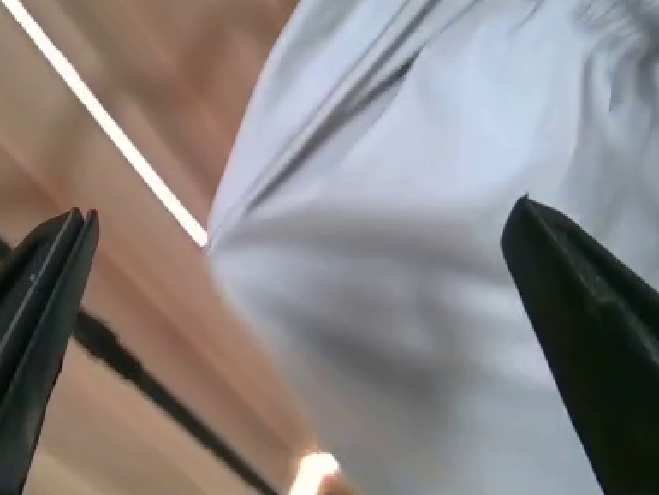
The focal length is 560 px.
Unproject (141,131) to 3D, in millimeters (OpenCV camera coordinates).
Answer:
(-236, -146, 671)

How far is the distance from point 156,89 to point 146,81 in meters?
0.017

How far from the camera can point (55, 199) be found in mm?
687

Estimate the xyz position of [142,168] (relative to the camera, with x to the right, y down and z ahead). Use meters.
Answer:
(-0.241, -0.101, 0.691)

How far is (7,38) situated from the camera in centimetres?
55.8

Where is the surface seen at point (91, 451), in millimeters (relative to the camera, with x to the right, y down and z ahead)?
(-398, 342, 881)

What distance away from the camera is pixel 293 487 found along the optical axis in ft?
4.016

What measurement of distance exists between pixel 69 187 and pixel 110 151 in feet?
0.252

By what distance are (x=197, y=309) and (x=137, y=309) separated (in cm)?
9.4

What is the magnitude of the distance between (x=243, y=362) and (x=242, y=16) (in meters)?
0.580

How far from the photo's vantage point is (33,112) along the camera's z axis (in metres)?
0.612

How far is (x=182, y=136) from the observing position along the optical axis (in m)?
0.712

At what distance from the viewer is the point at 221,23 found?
672 millimetres

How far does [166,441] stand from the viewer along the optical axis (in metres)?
0.970

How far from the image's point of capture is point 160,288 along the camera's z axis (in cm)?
81.9

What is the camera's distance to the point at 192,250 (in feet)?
2.587

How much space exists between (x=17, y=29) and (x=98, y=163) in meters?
0.177
